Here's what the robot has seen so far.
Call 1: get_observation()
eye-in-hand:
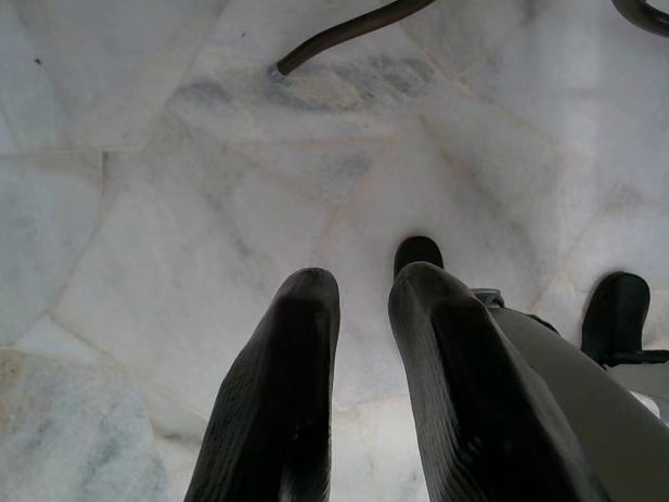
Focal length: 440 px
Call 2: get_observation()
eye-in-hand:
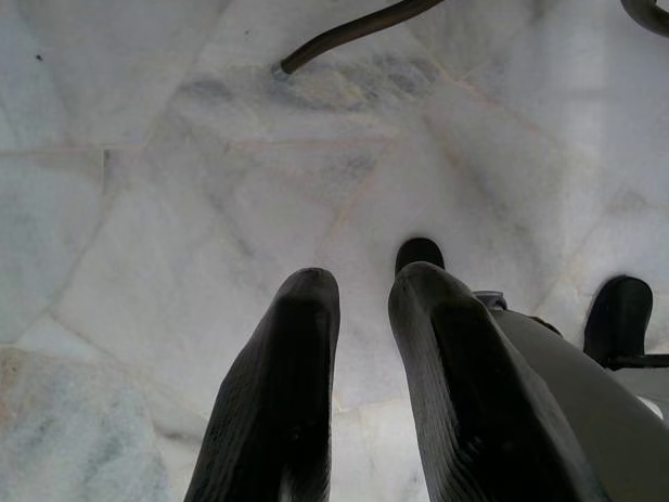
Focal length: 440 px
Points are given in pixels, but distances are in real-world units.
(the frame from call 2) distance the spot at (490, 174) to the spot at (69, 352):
71 centimetres
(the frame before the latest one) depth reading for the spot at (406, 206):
65 centimetres
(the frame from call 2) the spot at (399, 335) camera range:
10 centimetres
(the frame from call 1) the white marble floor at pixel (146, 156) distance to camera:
69 centimetres
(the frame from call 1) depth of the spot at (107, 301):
69 centimetres
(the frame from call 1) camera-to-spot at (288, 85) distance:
67 centimetres
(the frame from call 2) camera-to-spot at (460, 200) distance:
64 centimetres
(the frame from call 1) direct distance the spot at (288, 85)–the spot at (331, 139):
11 centimetres
